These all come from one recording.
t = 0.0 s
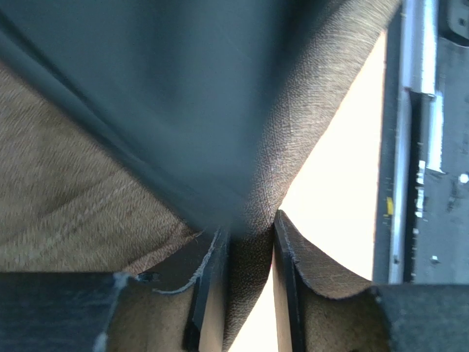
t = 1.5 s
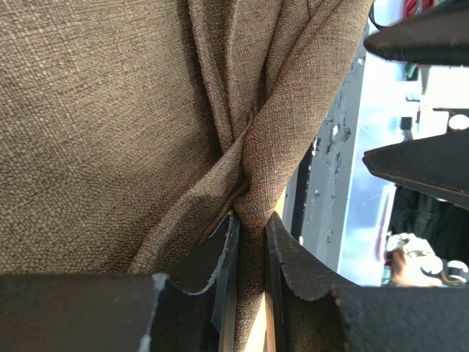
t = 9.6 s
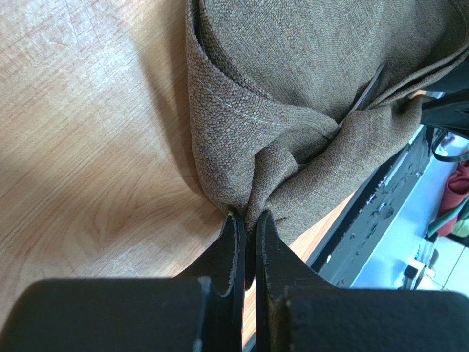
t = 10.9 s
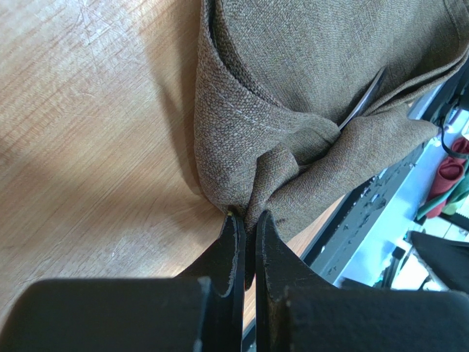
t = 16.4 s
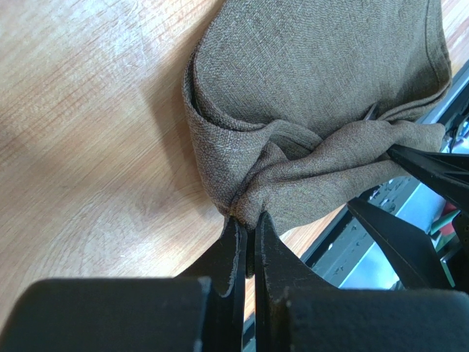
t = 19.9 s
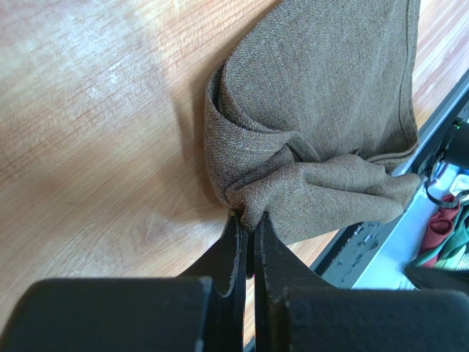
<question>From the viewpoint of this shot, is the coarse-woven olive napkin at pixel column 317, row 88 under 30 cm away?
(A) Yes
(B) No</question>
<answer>A</answer>
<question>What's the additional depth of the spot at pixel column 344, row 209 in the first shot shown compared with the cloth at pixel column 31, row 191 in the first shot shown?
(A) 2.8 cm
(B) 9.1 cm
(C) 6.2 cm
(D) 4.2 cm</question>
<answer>C</answer>
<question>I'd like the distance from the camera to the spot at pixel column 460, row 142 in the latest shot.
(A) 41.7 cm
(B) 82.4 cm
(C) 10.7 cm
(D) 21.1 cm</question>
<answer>A</answer>
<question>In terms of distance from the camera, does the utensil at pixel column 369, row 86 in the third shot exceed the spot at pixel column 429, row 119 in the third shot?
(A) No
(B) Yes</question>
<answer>A</answer>
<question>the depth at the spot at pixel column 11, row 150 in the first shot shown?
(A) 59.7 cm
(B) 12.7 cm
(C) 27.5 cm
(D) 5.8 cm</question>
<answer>B</answer>
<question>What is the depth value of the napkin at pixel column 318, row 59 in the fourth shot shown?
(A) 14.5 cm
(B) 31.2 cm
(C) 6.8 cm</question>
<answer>A</answer>
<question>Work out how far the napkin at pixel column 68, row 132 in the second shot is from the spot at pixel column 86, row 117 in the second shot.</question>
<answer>0.7 cm</answer>
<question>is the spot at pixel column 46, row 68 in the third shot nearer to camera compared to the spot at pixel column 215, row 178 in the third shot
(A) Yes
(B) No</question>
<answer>A</answer>
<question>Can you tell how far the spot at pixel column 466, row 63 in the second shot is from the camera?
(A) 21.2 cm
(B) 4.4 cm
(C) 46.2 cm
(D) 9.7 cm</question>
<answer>D</answer>
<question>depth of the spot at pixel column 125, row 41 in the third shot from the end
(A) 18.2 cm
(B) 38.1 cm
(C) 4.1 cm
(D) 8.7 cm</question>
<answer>D</answer>
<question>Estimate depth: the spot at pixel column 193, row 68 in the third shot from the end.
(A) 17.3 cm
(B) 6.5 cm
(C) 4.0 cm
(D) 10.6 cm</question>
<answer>D</answer>
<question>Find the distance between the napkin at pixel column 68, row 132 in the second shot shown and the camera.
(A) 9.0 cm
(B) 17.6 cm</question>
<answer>A</answer>
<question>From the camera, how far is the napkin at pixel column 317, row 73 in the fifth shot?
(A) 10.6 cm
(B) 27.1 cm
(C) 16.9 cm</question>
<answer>C</answer>
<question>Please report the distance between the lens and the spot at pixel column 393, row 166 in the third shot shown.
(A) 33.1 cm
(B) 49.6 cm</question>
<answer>A</answer>
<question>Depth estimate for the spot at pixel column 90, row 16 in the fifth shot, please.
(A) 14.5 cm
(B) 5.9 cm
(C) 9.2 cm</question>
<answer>C</answer>
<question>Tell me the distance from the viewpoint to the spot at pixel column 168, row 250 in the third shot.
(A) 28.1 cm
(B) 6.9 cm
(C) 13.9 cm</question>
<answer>C</answer>
